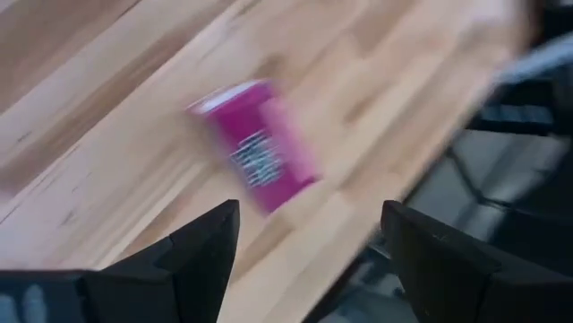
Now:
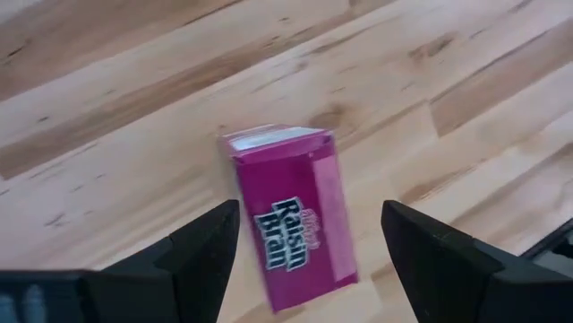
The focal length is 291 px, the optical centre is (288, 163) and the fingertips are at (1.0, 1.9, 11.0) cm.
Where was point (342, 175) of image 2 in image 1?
[294, 110]
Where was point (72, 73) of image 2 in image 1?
[33, 89]
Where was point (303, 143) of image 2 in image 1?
[256, 91]
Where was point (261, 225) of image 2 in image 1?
[236, 160]
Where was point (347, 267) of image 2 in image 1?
[305, 172]
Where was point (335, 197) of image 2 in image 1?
[286, 127]
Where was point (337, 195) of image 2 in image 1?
[288, 125]
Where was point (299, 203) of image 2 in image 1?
[260, 136]
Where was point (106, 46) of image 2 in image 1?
[54, 56]
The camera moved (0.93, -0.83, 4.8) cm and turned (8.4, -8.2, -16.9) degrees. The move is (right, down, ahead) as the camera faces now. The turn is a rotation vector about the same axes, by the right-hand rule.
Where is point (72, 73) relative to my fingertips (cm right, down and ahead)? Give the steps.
Same point in image 1: (33, 89)
Lens distortion: small
Without the rotation = (33, 89) rotated by (-8.4, 8.2, 16.9) degrees = (128, 82)
Parallax in x = 128 - 72 = 56 px
Pixels from centre = 128 - 288 = -160 px
Depth = (focal length * move right - pixels from centre * move ahead) / parallax = (291 * 0.93 - (-160) * 4.8) / 56 = (270.63 - (-768)) / 56 = 1038.63 / 56 = 18.5 cm
Right of the camera ≈ -13.9 cm
Down from the camera ≈ -5.9 cm
From the fingertips = (right, down, depth) - fingertips = (-13.9, -5.9, 18.5) - (1.0, 1.9, 11.0) = (-14.9, -7.8, 7.5) cm
If I closed now, would that point be between the fingertips? no
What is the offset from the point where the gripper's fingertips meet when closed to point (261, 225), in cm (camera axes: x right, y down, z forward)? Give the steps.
Same point in image 1: (236, 160)
Lens distortion: small
Without the rotation = (236, 160) rotated by (-8.4, 8.2, 16.9) degrees = (274, 193)
Parallax in y = 193 - 225 = -32 px
Pixels from centre = 193 - 163 = 30 px
Depth = (focal length * move down - pixels from centre * move ahead) / parallax = (291 * (-0.83) - 30 * 4.8) / (-32) = (-241.53 - 144) / (-32) = -385.53 / (-32) = 12.0 cm
Right of the camera = (x - centre x) * depth / focal length = (261 - 288) * 12.0 / 291 = -1.1 cm
Down from the camera = (y - centre y) * depth / focal length = (225 - 163) * 12.0 / 291 = 2.6 cm
From the fingertips = (right, down, depth) - fingertips = (-1.1, 2.6, 12.0) - (1.0, 1.9, 11.0) = (-2.1, 0.7, 1.0) cm
If I closed now, would that point be between the fingertips? maybe
